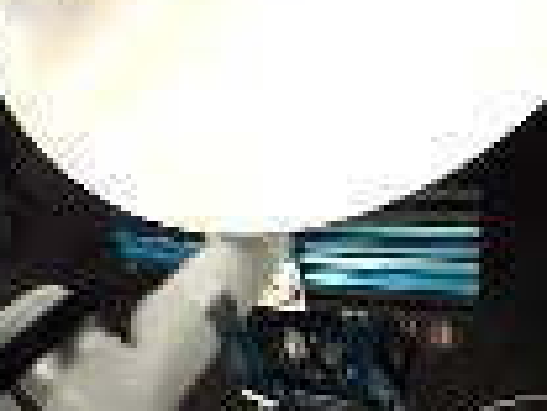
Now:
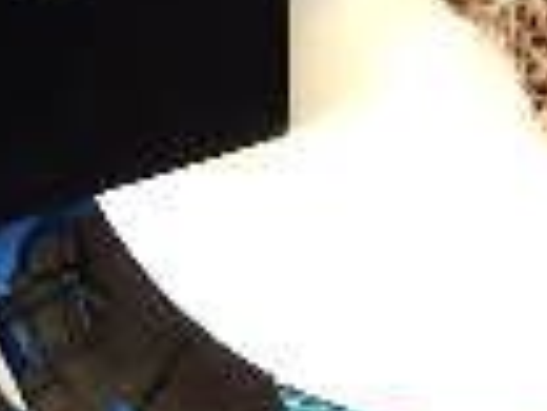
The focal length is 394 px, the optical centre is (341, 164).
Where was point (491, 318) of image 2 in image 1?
[214, 115]
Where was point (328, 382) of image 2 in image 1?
[124, 189]
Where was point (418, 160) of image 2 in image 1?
out of view
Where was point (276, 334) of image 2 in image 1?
[89, 150]
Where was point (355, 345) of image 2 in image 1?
[135, 150]
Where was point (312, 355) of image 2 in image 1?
[112, 165]
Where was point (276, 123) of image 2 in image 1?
out of view
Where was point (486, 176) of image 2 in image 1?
out of view
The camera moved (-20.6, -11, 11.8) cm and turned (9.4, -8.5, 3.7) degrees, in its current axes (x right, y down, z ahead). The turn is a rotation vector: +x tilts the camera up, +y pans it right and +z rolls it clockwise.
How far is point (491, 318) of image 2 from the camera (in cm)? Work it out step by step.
In image 1: (214, 115)
Lens distortion: too large to triangulate
Depth ~ 31.7 cm
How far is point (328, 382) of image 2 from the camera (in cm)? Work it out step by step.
In image 1: (124, 189)
Lens distortion: too large to triangulate
Depth ~ 41.7 cm
